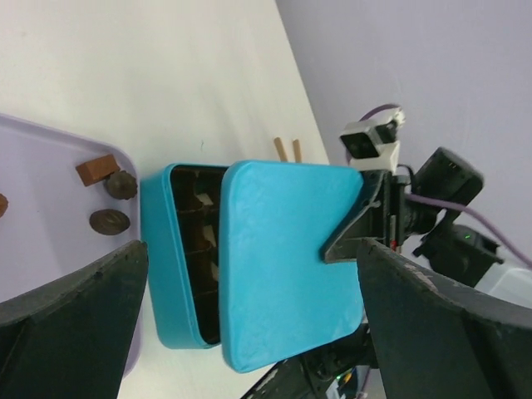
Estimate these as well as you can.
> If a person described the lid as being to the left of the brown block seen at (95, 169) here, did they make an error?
yes
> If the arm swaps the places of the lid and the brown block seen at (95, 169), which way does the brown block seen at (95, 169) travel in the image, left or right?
right
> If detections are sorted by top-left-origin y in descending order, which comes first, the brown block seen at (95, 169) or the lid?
the lid
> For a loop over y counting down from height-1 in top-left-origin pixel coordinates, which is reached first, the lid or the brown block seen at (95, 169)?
the lid
